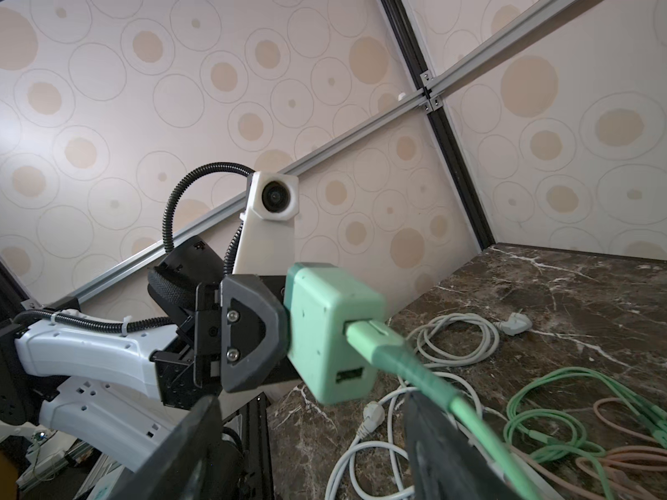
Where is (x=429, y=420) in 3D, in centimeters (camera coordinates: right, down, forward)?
(2.6, 4.4, 8.1)

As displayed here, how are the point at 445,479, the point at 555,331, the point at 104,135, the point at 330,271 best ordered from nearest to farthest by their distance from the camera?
the point at 445,479
the point at 330,271
the point at 555,331
the point at 104,135

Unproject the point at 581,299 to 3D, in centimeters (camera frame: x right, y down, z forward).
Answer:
(41.0, 7.6, 49.9)

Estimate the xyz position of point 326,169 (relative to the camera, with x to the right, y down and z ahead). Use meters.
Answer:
(-0.020, -0.188, 0.701)

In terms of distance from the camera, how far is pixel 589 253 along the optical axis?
601 mm

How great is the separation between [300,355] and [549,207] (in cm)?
72.7

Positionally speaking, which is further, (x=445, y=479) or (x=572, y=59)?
(x=572, y=59)

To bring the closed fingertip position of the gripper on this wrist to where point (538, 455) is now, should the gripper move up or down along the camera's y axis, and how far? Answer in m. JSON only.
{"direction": "down", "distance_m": 0.164}

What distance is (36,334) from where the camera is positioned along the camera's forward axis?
283mm

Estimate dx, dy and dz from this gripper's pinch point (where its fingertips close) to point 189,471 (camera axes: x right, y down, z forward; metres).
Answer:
(-0.030, 0.005, -0.023)

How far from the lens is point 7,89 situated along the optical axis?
49.6 cm

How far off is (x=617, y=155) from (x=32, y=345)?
2.812ft

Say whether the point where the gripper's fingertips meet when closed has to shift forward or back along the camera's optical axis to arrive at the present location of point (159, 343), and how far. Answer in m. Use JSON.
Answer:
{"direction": "forward", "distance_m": 0.180}

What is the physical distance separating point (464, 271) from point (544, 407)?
39.1 centimetres

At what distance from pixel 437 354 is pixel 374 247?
301 mm

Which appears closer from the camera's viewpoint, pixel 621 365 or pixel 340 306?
pixel 340 306

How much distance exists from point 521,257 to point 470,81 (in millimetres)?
389

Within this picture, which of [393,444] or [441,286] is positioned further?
[441,286]

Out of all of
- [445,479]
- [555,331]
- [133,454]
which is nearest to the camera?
[445,479]

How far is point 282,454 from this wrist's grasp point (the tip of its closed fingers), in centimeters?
52.3

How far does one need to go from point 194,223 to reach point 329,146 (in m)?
0.355

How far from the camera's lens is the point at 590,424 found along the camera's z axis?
1.130 ft

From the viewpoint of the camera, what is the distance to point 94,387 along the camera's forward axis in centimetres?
33.1

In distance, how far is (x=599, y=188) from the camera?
21.52 inches

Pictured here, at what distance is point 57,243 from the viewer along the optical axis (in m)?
0.546

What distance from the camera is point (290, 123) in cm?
66.3

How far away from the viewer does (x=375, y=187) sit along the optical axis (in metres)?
0.745
